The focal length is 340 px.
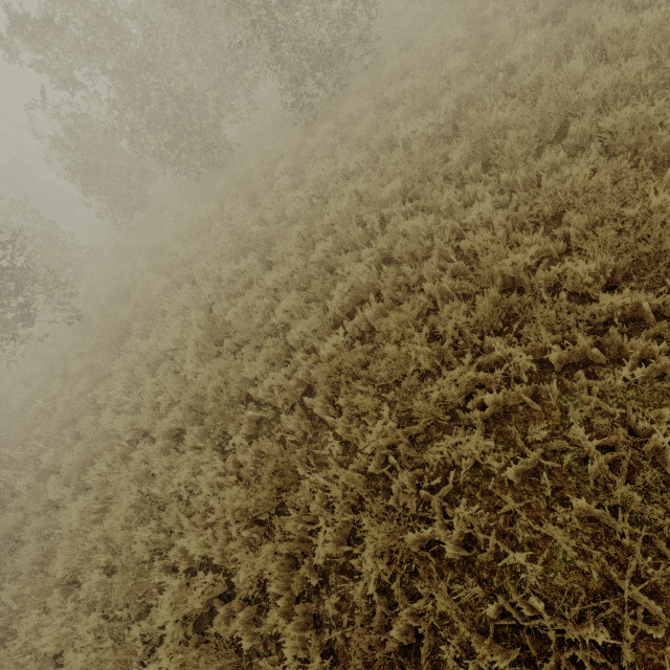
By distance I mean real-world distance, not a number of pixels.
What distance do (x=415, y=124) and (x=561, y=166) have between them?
316 cm

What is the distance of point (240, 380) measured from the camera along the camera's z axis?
18.9 ft

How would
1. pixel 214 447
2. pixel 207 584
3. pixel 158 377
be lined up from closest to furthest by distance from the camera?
pixel 207 584
pixel 214 447
pixel 158 377

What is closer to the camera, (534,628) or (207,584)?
(534,628)

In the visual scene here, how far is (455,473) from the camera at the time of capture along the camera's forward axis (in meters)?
3.52

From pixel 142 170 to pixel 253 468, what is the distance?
1544 cm

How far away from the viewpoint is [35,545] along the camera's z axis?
20.0ft

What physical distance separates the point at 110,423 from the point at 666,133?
10255 mm

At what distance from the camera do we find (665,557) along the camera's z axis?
2.49 metres

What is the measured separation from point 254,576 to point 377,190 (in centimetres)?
626

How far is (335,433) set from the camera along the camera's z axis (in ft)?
14.9

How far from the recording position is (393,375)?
427cm

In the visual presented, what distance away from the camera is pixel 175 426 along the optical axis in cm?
598

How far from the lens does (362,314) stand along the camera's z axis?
509 centimetres

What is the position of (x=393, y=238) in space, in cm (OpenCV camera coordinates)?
(97, -161, 557)

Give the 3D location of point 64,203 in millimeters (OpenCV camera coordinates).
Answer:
(-19337, -9388, 23938)

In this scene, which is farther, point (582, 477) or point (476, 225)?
point (476, 225)

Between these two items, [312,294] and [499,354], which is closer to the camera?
[499,354]

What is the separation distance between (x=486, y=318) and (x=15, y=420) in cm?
1415

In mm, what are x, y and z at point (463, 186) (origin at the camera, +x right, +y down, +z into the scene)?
(2168, -2505, 5664)

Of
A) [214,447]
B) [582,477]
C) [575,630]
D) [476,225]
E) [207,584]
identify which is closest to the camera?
[575,630]

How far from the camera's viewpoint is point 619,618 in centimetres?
246

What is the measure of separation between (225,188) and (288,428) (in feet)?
30.6
